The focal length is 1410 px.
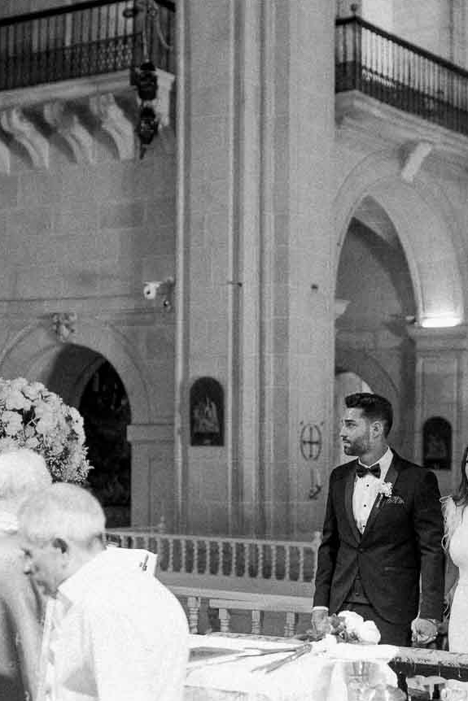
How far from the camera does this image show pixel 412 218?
18.3 metres

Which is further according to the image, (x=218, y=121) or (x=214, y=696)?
(x=218, y=121)

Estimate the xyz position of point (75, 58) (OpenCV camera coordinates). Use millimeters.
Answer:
(-1739, -3204, 15889)

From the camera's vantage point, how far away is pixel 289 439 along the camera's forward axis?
577 inches

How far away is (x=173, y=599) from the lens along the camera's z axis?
3.58m

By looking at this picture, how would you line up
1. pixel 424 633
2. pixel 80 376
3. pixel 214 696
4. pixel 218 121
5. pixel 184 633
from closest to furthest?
pixel 184 633
pixel 214 696
pixel 424 633
pixel 218 121
pixel 80 376

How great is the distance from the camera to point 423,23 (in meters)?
18.9

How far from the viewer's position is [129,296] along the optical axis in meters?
16.1

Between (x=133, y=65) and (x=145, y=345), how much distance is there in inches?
121

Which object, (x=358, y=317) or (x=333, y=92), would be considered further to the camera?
(x=358, y=317)

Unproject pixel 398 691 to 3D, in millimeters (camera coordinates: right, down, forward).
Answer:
(517, 1076, 4362)

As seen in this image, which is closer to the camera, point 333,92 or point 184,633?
point 184,633

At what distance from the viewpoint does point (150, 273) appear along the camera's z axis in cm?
1597

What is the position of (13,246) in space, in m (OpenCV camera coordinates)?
(-2.65, -1.25, 17.26)

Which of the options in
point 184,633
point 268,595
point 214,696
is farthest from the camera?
point 268,595

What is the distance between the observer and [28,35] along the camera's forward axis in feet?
55.2

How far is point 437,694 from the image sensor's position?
486cm

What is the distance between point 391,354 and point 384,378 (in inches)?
14.6

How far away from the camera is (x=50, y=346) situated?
17062mm

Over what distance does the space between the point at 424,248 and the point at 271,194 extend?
171 inches

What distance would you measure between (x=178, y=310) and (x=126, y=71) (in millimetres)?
2586

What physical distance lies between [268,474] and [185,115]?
12.9ft

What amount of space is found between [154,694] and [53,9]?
13.5m
